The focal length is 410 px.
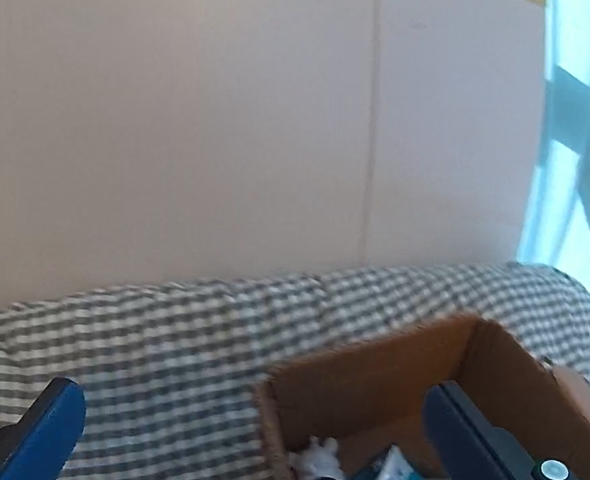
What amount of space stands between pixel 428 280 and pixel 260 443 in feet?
0.95

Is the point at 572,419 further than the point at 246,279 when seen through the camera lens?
No

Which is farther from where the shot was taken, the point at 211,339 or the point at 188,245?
the point at 188,245

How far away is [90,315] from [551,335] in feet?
1.86

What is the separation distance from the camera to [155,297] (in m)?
0.44

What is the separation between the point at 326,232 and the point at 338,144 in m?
0.12

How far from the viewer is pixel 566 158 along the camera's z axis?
71.9 centimetres

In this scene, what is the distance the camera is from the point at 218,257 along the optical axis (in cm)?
50.6

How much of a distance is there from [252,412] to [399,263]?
0.31 m

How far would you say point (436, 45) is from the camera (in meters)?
0.48

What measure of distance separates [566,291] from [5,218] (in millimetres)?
777

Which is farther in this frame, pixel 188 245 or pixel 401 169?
pixel 401 169

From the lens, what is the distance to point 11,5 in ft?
1.03

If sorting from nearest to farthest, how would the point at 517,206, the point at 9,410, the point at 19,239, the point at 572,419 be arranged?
the point at 572,419, the point at 9,410, the point at 19,239, the point at 517,206

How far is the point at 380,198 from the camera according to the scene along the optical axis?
0.54m

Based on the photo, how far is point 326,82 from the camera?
1.513ft

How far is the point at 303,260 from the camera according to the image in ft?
1.78

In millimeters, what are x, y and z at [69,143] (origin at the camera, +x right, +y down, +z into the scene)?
(-245, -110, 398)

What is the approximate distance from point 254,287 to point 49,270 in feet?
0.84

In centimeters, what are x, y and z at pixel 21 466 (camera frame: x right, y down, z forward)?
(-5.7, 4.8, 6.4)

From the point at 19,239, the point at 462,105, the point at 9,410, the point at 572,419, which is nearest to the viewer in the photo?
the point at 572,419

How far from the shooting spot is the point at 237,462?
387mm

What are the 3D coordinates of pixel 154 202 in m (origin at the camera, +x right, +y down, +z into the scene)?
(-0.161, -0.044, 0.455)
